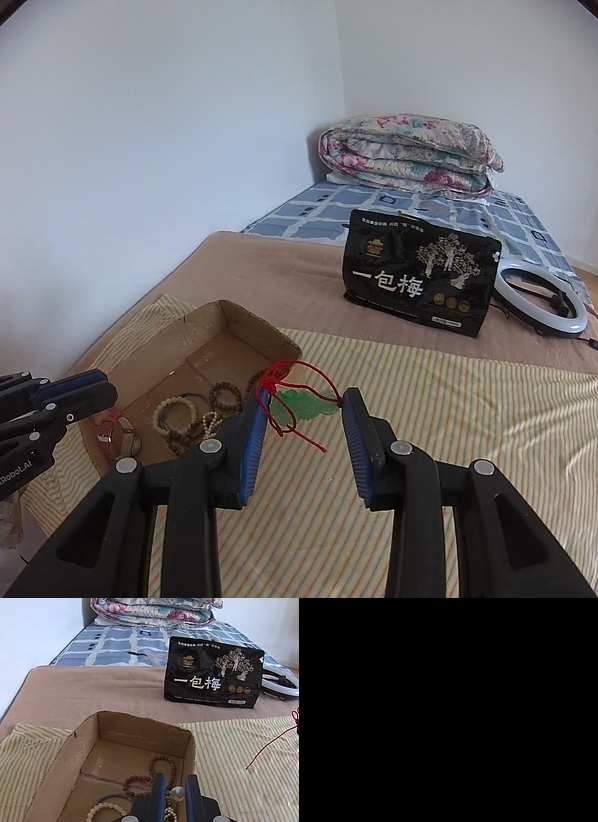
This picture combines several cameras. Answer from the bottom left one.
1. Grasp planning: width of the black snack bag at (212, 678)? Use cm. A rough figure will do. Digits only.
15
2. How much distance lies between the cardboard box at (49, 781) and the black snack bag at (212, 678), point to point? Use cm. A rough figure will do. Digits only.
40
